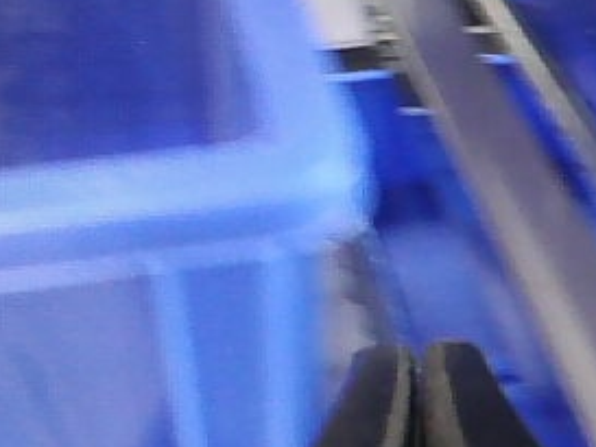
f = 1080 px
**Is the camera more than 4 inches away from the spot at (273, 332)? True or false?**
true

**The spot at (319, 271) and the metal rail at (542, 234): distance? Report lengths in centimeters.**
21.8 centimeters

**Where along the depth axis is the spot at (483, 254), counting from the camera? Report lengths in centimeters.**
43.4 centimeters

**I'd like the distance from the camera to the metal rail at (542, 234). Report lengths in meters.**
0.432 meters

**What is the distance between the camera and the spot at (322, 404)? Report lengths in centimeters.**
27.6 centimeters

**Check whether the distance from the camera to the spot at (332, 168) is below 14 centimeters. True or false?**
false

